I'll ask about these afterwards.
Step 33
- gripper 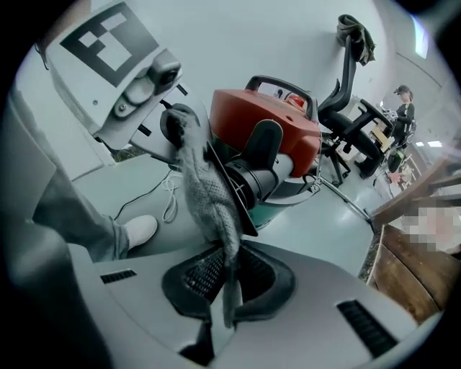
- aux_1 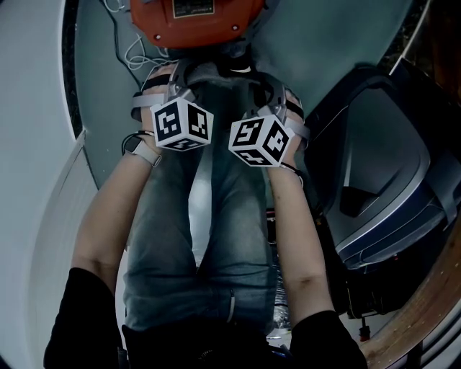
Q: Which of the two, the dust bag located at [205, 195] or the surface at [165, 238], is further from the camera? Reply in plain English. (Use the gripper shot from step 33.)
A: The surface at [165, 238] is the more distant one.
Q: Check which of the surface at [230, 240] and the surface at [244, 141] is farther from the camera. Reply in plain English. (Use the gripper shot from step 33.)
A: The surface at [244, 141], it's more distant.
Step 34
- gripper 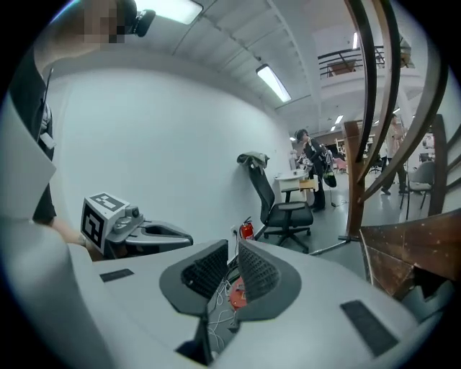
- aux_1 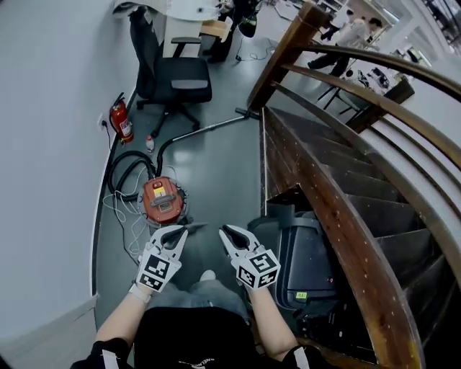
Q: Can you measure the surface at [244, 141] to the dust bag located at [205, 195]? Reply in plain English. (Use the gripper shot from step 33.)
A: Best guess: 9.8 centimeters.
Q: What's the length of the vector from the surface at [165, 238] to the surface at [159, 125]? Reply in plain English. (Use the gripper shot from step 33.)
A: Roughly 49.0 centimeters in a straight line.
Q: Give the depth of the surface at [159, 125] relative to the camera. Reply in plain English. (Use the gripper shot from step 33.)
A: Somewhere near 8.9 centimeters.
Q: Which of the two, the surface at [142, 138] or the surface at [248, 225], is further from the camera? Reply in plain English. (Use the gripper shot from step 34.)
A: That's the surface at [248, 225].
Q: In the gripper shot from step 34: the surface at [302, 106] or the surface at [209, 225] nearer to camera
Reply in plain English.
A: That would be the surface at [209, 225].
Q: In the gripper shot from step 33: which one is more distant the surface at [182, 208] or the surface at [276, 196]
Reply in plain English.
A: The more distant is the surface at [182, 208].
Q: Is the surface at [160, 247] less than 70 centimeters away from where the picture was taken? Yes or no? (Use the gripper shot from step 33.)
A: yes
